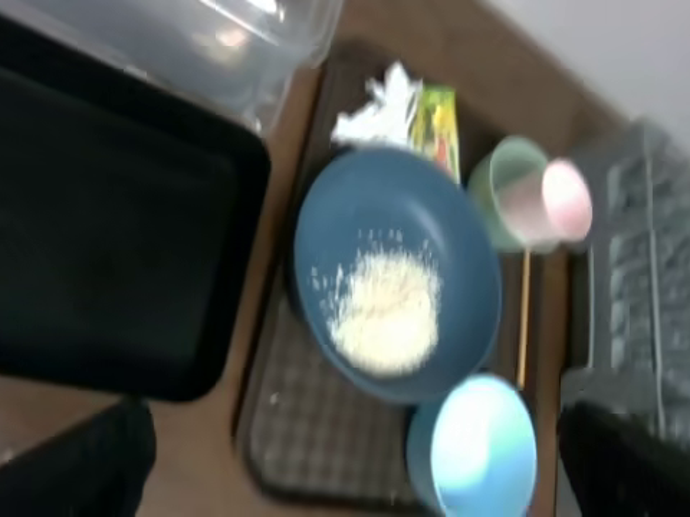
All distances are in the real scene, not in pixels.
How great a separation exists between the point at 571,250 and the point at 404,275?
271 mm

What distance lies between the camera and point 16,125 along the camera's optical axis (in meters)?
0.287

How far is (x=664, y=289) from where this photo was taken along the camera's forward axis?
0.557 m

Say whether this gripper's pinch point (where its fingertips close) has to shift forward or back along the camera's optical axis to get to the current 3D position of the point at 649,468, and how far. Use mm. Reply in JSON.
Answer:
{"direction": "back", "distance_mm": 29}

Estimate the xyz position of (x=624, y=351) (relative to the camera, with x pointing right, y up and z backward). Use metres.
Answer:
(0.288, -0.096, -0.470)

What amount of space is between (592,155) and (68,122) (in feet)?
1.865

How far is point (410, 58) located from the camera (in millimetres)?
499

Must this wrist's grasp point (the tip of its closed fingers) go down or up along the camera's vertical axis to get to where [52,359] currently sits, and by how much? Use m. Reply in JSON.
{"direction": "down", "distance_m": 0.024}

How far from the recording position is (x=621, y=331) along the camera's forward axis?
0.480 meters

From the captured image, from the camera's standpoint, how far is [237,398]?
0.320 m

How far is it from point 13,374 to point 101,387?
4.5 centimetres

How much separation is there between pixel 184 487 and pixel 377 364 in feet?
0.542

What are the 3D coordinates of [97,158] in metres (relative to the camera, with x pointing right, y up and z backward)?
(-0.161, 0.065, -0.307)

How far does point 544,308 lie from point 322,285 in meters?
0.283

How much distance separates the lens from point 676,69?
65.5 centimetres

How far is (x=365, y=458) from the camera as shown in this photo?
35.9cm

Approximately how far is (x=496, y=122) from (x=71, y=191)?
45.4 cm

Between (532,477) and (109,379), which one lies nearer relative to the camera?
(109,379)

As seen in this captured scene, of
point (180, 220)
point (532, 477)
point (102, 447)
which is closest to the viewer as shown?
point (102, 447)

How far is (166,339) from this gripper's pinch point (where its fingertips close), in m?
0.239

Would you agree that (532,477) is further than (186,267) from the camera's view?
Yes

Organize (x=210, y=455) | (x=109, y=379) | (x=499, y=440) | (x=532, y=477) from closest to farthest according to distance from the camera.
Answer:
(x=109, y=379) → (x=210, y=455) → (x=532, y=477) → (x=499, y=440)

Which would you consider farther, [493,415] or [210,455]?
[493,415]

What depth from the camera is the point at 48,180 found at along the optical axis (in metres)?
0.289

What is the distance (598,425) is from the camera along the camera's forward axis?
0.080 metres

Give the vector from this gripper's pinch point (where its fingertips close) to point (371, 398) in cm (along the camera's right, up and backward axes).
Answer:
(2.0, -7.9, -27.9)

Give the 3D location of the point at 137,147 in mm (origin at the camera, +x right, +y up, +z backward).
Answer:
(-142, 76, -323)
